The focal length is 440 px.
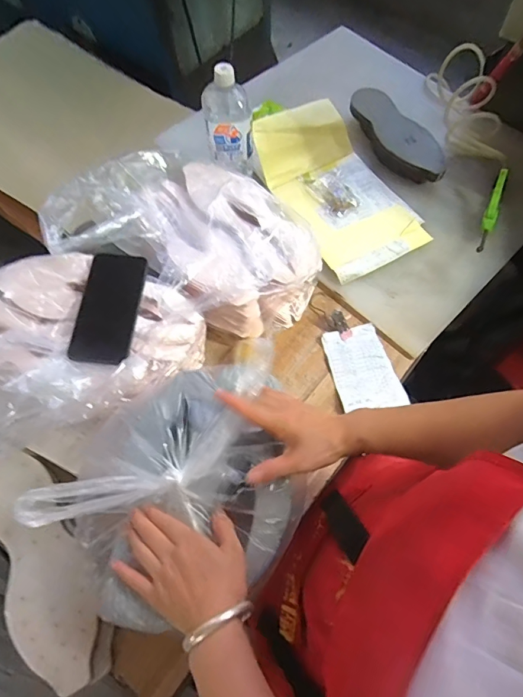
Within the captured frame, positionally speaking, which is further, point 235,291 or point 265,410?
point 235,291

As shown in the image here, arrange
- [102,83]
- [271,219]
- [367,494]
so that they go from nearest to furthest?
[367,494], [271,219], [102,83]

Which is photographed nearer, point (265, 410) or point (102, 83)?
point (265, 410)

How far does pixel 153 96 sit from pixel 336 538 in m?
1.53

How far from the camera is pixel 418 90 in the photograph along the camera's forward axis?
0.98 m

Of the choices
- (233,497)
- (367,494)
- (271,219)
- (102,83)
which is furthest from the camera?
(102,83)

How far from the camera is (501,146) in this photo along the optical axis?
0.88m

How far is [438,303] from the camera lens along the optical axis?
743mm

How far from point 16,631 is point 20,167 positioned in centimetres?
147.1

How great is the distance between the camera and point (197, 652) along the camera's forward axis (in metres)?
0.39

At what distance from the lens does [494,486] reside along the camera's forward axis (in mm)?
259

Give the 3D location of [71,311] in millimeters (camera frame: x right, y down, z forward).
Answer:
(-250, -50, 605)

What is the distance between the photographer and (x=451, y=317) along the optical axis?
0.73 meters

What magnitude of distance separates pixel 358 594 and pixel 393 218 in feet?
2.21

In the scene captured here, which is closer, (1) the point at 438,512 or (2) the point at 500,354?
(1) the point at 438,512

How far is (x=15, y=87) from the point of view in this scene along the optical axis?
1.44 m

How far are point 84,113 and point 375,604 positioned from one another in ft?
5.60

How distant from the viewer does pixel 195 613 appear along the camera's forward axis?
1.339ft

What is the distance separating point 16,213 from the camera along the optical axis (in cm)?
132.4

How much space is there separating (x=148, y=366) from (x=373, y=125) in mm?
659

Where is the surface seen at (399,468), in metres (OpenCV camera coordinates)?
(0.158, 0.135, 0.483)

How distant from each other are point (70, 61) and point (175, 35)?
35.4 cm

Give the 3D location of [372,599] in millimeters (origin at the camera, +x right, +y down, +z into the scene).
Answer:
(74, 165, 284)
